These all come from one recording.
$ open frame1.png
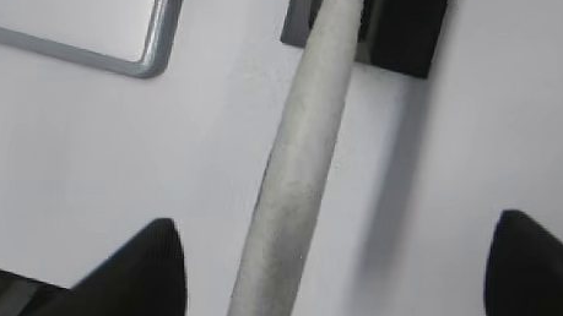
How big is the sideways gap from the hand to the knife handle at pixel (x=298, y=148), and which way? Measured left/right from the fingertips, the knife handle at pixel (x=298, y=148) sits 0.4 inches to the left.
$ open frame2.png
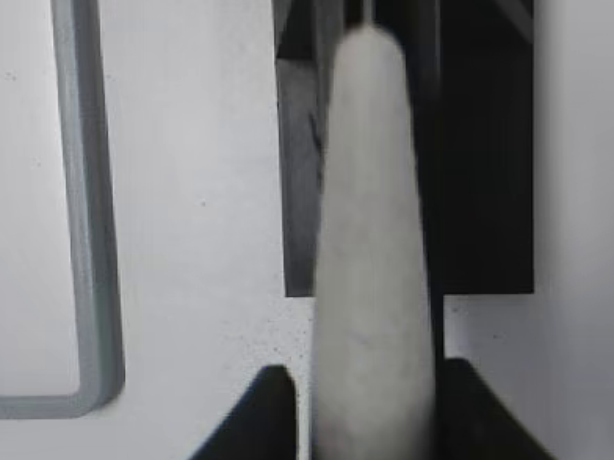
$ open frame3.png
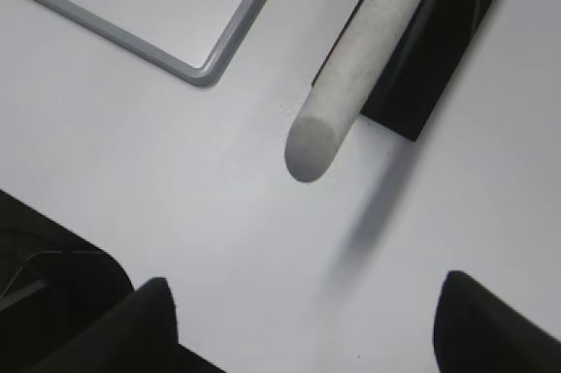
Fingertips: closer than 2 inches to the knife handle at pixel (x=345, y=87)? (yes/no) No.
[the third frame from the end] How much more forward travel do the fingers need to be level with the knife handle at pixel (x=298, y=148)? The along-axis distance from the fingertips to the knife handle at pixel (x=298, y=148) works out to 2.1 inches.
